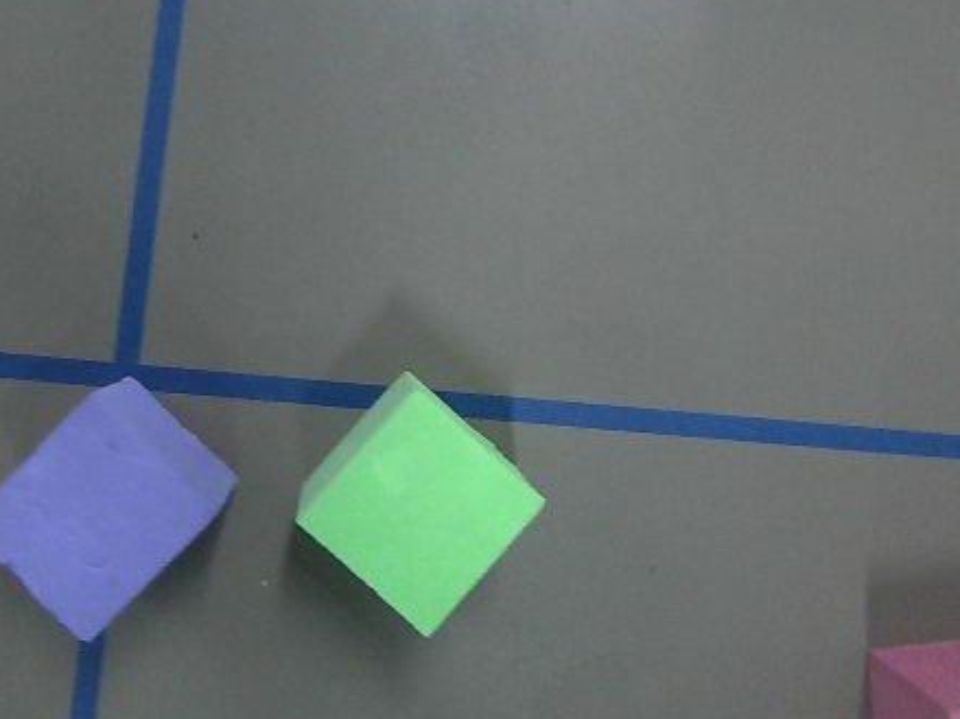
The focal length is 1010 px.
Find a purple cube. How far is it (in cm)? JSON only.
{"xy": [114, 494], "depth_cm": 33.5}
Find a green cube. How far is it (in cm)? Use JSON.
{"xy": [414, 503], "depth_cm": 33.8}
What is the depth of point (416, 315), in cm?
39.9
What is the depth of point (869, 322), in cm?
40.9
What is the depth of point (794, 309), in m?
0.407
